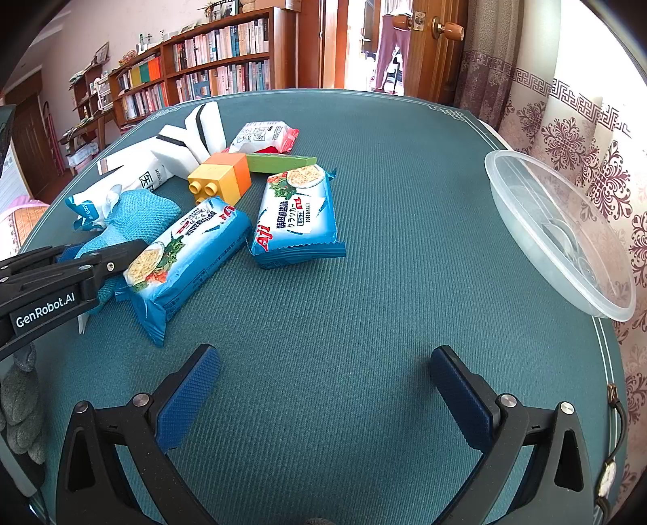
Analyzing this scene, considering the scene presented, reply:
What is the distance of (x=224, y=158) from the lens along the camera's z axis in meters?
0.17

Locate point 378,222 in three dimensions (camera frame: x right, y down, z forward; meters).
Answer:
(0.038, -0.036, 0.169)

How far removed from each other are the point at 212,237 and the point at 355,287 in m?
0.09

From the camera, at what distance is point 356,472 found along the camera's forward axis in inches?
3.14

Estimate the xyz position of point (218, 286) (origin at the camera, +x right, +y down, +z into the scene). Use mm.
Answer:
(-62, 8, 136)

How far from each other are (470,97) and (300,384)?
3.104 ft

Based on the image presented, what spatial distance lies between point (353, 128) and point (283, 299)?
25.2 cm

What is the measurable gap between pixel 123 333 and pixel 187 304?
50 millimetres

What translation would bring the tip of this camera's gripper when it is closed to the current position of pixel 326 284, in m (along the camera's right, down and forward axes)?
(0.000, -0.031, 0.008)

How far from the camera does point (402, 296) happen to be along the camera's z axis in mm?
133

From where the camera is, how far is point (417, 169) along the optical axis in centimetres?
21.8

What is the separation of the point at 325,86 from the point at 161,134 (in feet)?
4.50

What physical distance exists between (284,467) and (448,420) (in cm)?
7.7

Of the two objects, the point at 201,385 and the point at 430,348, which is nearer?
the point at 201,385

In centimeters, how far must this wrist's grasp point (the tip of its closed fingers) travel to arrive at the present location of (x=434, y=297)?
6.6

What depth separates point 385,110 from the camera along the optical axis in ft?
1.11

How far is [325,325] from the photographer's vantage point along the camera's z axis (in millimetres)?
123

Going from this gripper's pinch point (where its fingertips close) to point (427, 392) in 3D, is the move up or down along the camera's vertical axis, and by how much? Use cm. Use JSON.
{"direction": "down", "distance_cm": 2.0}

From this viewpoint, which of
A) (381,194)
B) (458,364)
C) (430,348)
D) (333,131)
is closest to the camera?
(458,364)

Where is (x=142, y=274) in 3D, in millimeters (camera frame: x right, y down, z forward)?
(-103, 1, 114)

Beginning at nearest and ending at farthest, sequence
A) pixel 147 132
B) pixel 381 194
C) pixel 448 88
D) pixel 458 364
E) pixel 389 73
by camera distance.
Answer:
1. pixel 458 364
2. pixel 381 194
3. pixel 147 132
4. pixel 448 88
5. pixel 389 73

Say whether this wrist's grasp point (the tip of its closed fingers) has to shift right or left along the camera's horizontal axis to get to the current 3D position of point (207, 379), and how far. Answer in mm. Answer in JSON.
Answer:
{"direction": "left", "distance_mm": 52}

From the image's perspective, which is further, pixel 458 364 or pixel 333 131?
pixel 333 131

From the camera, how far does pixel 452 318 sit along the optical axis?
12.4 cm

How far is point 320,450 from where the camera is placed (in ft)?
0.28

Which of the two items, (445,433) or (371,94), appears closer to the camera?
(445,433)

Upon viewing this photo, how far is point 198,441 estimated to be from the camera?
8.4 cm
